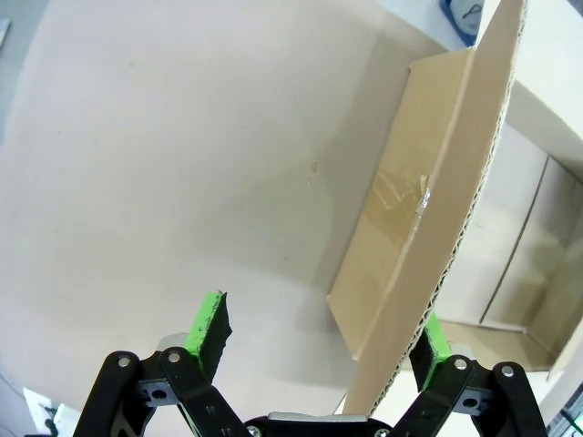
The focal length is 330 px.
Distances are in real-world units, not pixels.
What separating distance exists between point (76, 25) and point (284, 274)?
324 millimetres

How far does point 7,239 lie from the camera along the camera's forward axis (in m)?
0.272

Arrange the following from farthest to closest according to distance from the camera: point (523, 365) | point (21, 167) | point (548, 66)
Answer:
1. point (523, 365)
2. point (21, 167)
3. point (548, 66)

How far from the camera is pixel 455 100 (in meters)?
0.193

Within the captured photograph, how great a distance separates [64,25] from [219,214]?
9.80 inches

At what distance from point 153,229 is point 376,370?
0.233 metres

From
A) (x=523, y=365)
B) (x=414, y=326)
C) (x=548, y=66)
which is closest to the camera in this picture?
(x=414, y=326)

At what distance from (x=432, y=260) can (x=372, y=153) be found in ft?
0.594

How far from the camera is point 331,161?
0.972 feet

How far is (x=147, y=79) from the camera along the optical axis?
0.832 feet

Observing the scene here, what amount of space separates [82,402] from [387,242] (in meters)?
0.445

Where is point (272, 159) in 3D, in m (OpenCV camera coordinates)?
(-0.017, -0.056, 0.290)

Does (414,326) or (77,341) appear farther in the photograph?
(77,341)

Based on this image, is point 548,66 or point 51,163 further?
point 51,163

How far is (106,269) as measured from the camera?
0.977 feet

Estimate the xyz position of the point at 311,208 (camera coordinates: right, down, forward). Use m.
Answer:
(0.019, -0.013, 0.307)

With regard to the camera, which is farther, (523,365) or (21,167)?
(523,365)

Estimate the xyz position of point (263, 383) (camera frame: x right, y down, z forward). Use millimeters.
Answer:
(-33, 192, 363)

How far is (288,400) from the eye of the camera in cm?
37.7

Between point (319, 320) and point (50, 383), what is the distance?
1.253ft

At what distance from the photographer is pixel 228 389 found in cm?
36.0

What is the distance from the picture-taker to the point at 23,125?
0.243 metres

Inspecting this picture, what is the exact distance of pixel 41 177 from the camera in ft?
0.859
